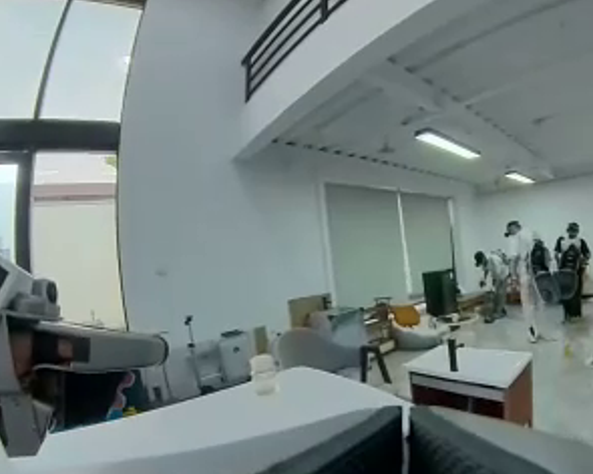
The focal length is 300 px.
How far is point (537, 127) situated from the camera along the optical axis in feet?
9.304

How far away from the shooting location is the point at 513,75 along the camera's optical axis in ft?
6.460

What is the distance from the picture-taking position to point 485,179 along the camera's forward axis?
4.863 m

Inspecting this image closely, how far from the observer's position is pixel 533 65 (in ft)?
5.810

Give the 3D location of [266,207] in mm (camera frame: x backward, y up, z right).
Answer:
(-3669, 334, -352)

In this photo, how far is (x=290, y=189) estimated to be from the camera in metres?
3.846

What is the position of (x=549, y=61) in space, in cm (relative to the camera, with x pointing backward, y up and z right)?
(-166.1, 149.8, 186.4)

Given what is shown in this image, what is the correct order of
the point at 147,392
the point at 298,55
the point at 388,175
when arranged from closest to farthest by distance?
1. the point at 298,55
2. the point at 147,392
3. the point at 388,175

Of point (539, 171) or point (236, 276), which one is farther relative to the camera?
point (539, 171)

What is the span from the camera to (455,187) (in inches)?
204.38

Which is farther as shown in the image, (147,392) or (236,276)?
(236,276)

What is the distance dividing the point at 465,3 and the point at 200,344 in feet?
10.400

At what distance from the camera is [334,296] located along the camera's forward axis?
3.978m

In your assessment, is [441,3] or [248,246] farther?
[248,246]

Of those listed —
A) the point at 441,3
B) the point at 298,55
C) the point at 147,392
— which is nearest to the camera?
the point at 441,3

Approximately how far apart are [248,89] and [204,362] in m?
2.909

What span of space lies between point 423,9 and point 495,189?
4.908 metres

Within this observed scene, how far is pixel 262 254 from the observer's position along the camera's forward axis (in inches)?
140.91

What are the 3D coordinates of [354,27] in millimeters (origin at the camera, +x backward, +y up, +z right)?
(-1689, 1307, 271)

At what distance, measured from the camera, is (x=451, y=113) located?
2.638 metres

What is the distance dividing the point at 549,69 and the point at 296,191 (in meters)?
3.033

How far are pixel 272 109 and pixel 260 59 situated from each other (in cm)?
119.8

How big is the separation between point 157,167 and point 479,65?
3084 mm
